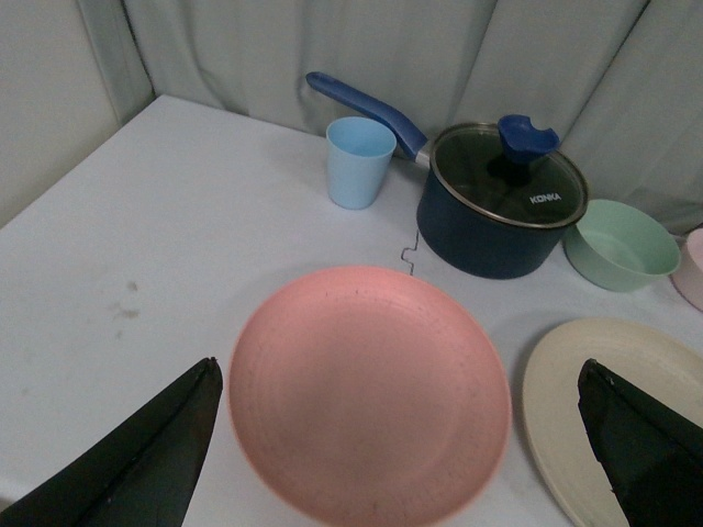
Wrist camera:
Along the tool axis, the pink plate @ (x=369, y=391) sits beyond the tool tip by 19.0 centimetres.
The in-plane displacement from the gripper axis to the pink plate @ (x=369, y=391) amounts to 0.7 centimetres to the right and 20.3 centimetres down.
